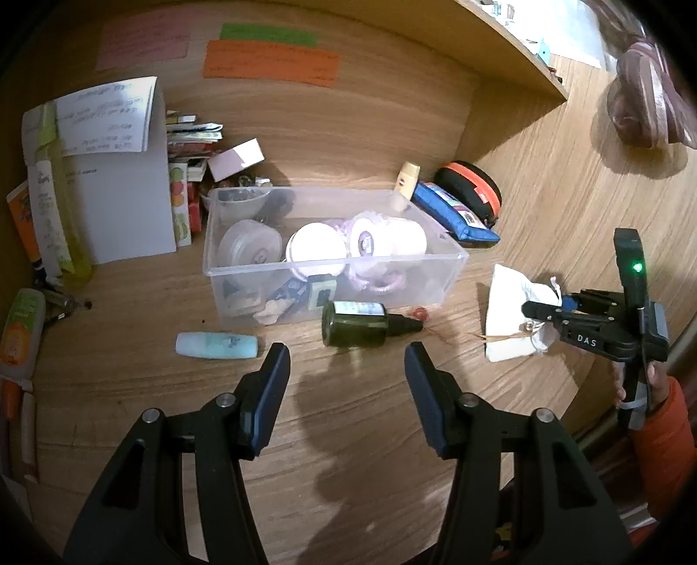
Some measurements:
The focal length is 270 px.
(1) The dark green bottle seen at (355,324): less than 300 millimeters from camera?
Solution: yes
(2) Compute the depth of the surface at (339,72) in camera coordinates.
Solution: I'd estimate 330 millimeters.
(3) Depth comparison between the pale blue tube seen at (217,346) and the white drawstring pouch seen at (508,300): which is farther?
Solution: The white drawstring pouch is farther.
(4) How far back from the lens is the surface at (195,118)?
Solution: The depth is 261 millimeters.
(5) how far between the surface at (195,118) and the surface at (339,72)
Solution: That's roughly 231 millimeters.
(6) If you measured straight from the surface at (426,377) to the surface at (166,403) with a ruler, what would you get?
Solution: Around 188 millimeters, point to point.
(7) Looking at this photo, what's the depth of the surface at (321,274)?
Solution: I'd say 216 millimeters.
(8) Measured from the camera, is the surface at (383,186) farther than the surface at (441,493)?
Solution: yes
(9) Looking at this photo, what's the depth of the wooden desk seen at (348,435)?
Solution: About 176 millimeters from the camera.
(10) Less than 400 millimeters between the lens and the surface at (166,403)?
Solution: yes
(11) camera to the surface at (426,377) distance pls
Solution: Roughly 89 millimeters from the viewpoint.
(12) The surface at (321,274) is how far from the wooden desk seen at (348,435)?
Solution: Estimated: 130 millimeters.
